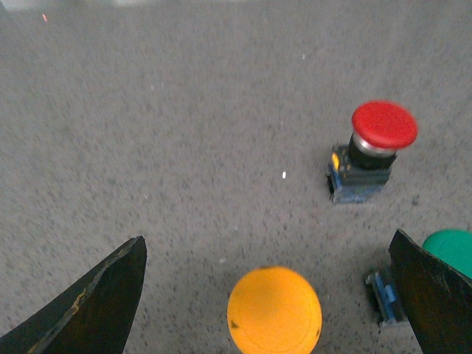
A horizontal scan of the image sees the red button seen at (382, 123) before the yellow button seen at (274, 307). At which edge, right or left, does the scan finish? Left
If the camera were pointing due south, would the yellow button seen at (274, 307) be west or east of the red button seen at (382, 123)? East
